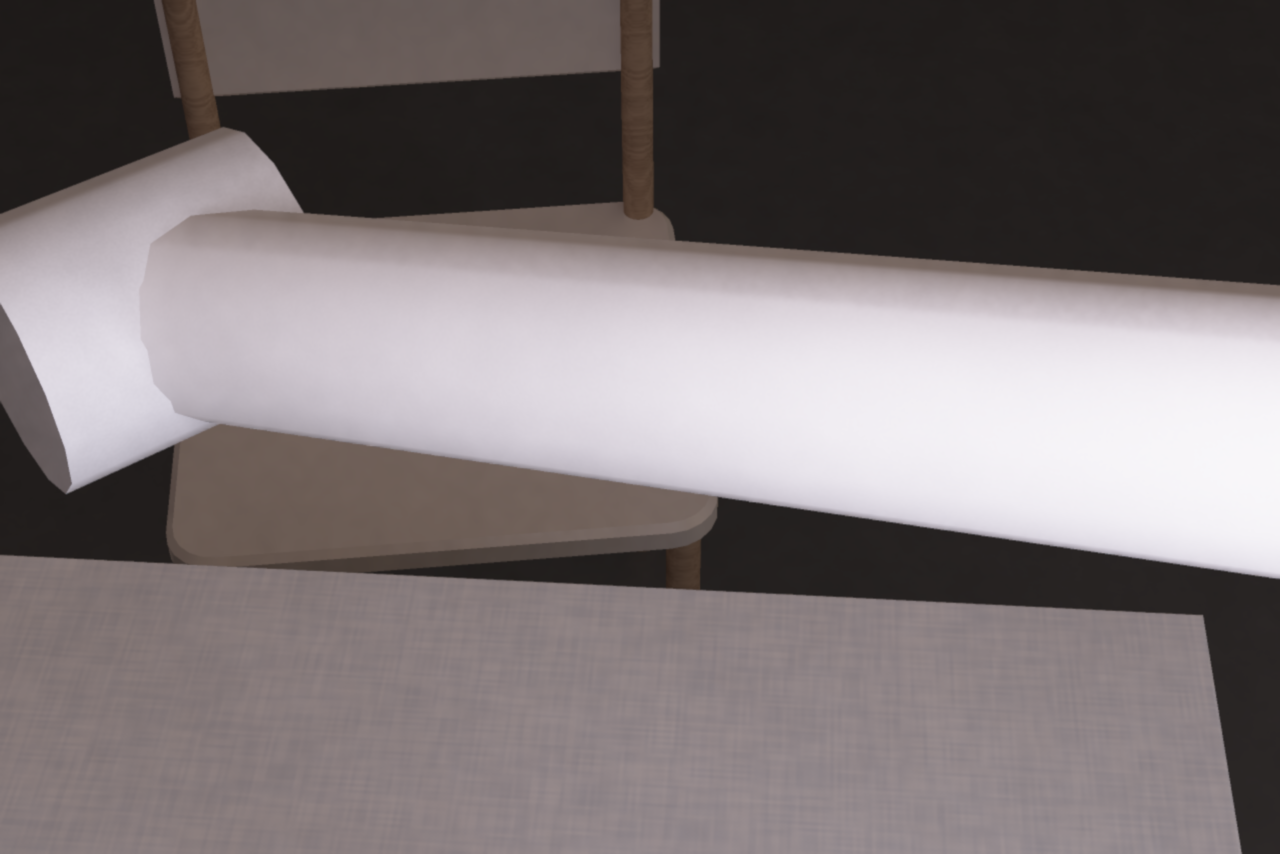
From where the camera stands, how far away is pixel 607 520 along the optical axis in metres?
1.59

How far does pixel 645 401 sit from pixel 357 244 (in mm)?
92

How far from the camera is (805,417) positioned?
1.315 feet

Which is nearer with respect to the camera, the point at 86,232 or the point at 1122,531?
the point at 1122,531

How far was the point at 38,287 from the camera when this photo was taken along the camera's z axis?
0.48 meters

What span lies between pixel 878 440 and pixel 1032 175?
2328 millimetres

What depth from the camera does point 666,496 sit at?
1613 millimetres

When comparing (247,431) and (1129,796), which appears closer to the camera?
(1129,796)

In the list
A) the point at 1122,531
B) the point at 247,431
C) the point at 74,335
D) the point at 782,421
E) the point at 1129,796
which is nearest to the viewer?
the point at 1122,531

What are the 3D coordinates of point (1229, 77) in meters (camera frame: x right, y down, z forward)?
(0.819, -0.486, 2.804)

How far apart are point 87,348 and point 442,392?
0.10m

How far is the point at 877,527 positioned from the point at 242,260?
1771mm

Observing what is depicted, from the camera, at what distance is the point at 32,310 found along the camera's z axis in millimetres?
482

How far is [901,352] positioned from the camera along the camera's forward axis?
391mm

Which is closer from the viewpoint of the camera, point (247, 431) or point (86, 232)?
point (86, 232)

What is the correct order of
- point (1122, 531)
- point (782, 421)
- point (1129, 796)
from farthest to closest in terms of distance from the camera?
point (1129, 796)
point (782, 421)
point (1122, 531)

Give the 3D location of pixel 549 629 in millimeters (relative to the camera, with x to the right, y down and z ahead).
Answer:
(-49, 110, 1092)

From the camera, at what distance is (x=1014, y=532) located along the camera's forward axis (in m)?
0.40

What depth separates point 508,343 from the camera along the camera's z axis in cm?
43.7

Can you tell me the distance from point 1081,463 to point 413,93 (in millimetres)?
2496

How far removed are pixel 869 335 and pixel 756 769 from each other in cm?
65.9

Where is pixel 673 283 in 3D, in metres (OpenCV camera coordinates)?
(0.007, -0.030, 0.423)

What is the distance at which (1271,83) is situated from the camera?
2.79 m
